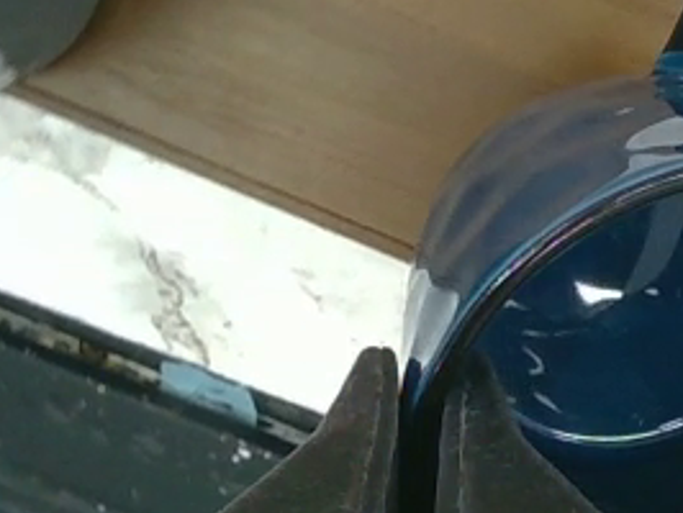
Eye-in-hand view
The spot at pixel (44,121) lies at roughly 30.7 cm from the camera.
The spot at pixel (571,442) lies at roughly 19.6 cm from the camera.
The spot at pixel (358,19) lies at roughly 24.9 cm from the camera.
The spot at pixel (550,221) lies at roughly 11.5 cm from the camera.
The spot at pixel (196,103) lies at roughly 26.6 cm from the camera.
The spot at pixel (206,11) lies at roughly 25.7 cm from the camera.
